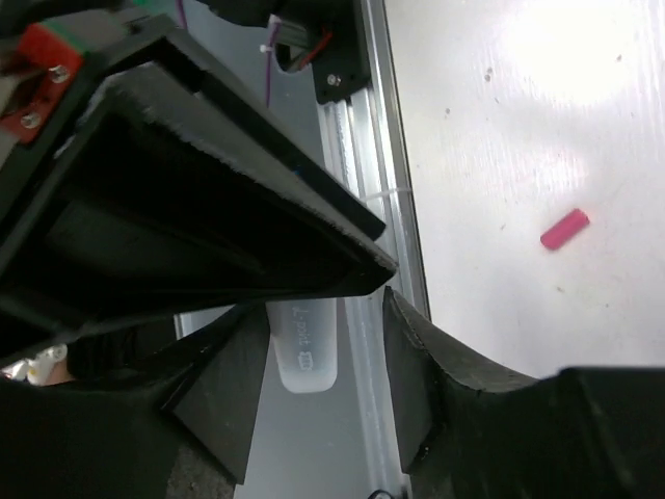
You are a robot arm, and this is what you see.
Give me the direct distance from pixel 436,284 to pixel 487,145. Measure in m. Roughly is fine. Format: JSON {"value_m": 0.12}
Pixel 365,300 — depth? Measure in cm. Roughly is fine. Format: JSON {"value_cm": 42}
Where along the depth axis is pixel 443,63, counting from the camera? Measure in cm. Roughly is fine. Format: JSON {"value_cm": 33}
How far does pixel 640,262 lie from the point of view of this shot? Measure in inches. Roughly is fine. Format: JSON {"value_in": 10}
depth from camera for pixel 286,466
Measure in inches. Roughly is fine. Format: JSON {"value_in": 22}
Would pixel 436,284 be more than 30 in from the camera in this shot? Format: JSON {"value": false}
